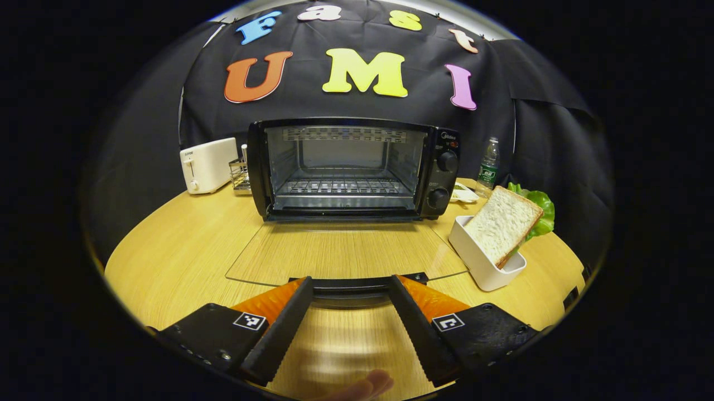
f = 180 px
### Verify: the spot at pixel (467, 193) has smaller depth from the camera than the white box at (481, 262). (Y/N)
N.

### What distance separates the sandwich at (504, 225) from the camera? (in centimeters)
I'd estimate 18.3 cm.

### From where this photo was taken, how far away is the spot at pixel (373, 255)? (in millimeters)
Roughly 234 mm.

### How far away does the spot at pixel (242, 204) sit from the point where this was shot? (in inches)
13.8 in.

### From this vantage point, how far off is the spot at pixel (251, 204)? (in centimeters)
Depth: 35.7 cm.

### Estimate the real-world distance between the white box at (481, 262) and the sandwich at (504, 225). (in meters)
Around 0.071 m.

